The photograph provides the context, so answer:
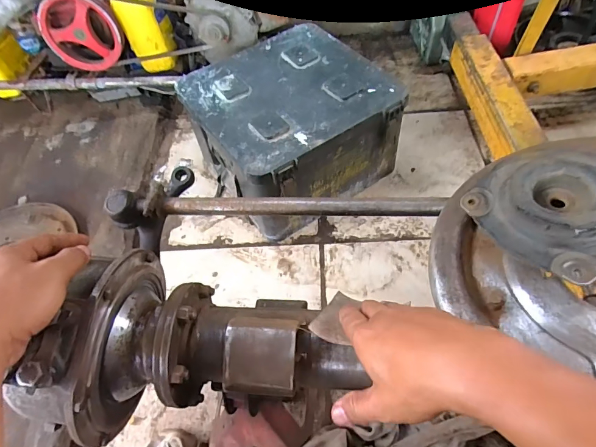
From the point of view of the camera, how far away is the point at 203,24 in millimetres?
876

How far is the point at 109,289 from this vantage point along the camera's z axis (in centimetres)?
34.7

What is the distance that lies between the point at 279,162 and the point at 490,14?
73.1cm

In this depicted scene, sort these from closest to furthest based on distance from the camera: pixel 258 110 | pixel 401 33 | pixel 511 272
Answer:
pixel 511 272
pixel 258 110
pixel 401 33

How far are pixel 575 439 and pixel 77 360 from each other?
35.1 cm

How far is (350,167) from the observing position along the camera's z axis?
30.89 inches

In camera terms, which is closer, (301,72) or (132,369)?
(132,369)

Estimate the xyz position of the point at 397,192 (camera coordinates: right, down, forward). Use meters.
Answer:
(0.229, -0.071, 0.867)

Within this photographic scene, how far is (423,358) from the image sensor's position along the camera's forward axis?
23.5 cm

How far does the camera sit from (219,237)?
32.84 inches

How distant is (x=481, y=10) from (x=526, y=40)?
0.217m

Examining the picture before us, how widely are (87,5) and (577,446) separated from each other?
1.052 meters

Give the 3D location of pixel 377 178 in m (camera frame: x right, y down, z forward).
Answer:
(0.182, -0.104, 0.863)

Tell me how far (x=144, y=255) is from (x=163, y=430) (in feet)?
1.188

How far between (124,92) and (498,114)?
946mm

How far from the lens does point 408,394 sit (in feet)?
0.775

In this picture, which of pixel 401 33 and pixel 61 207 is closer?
pixel 61 207

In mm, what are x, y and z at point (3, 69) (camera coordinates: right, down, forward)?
(-788, -414, 1010)

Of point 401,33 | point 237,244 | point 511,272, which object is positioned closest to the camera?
point 511,272

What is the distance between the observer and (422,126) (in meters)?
0.951

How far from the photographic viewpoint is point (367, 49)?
3.660 feet

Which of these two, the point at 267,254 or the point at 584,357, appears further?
the point at 267,254

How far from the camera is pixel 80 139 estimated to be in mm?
1002
